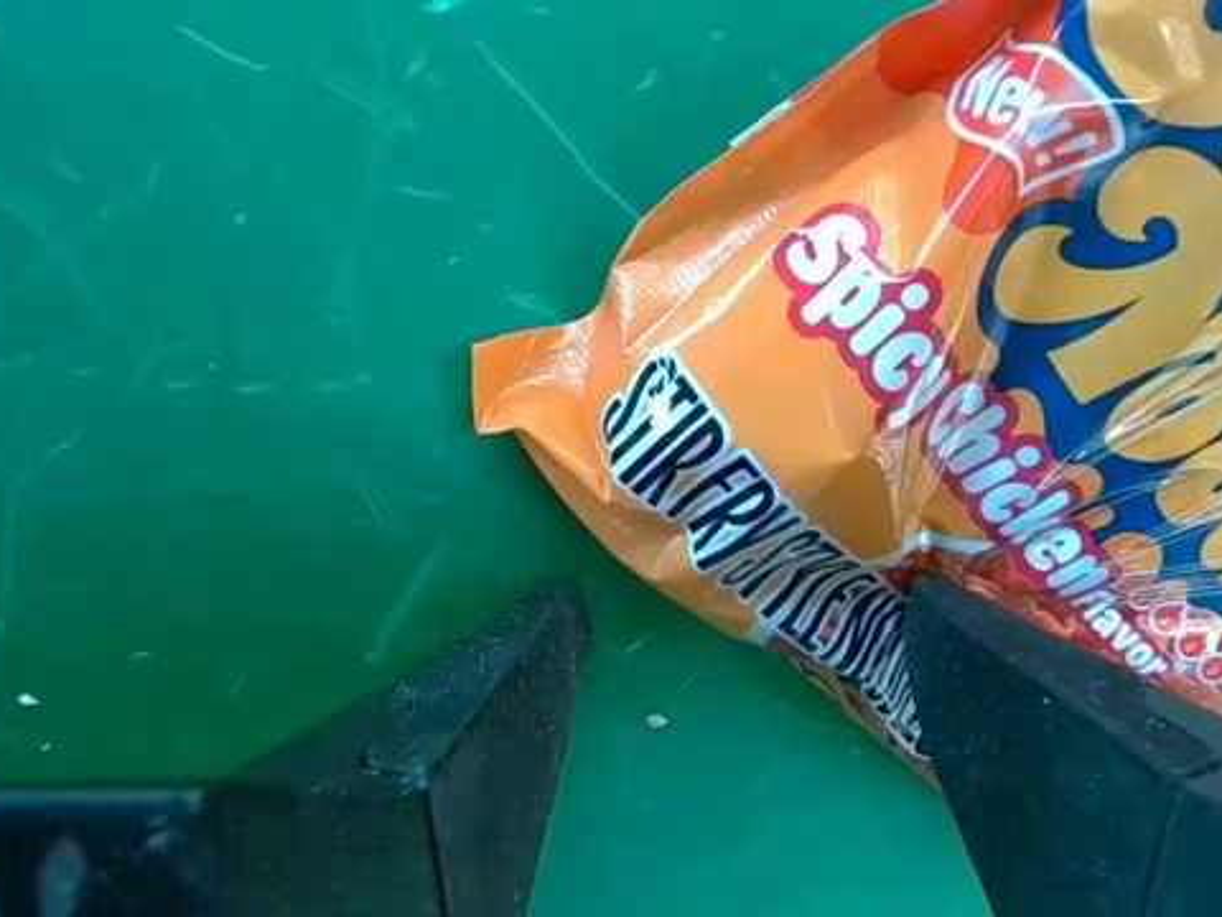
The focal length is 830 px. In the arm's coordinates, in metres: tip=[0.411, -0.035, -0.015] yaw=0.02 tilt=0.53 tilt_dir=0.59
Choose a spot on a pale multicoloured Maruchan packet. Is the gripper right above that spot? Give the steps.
Pale multicoloured Maruchan packet: at (1027, 340)
Spot straight below the gripper: (740, 609)
Error right in the image ≈ 0.026 m
Error up in the image ≈ 0.034 m
Image right, in the arm's axes = (cos(yaw), sin(yaw)) = (cos(0.02), sin(0.02)) = (1.000, 0.020)
Image up, in the arm's axes = (-sin(yaw), cos(yaw)) = (-0.020, 1.000)
Move = error right × image right + error up × image up = 0.026 × (1.000, 0.020) + 0.034 × (-0.020, 1.000) = (0.025, 0.035) m
New position = tip + move = (0.411, -0.035) + (0.025, 0.035) = (0.436, 0.000) m
Length of the move = √(0.025² + 0.035²) = 0.043 m
Lined up (within 0.02 m)? 0.043 ≥ 0.02, so no
